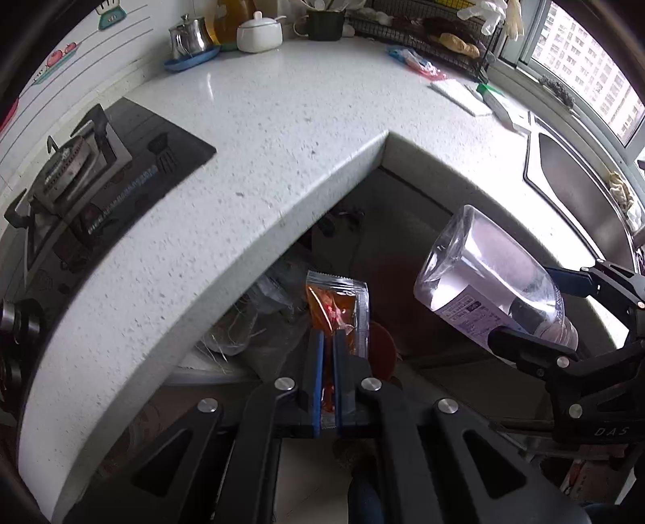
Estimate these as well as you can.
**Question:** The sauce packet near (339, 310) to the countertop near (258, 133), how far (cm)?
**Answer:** 18.2cm.

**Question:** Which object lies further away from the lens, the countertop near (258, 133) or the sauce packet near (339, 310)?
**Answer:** The countertop.

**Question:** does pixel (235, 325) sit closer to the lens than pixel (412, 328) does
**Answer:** Yes.

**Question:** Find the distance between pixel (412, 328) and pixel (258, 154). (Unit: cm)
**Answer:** 53.5cm.

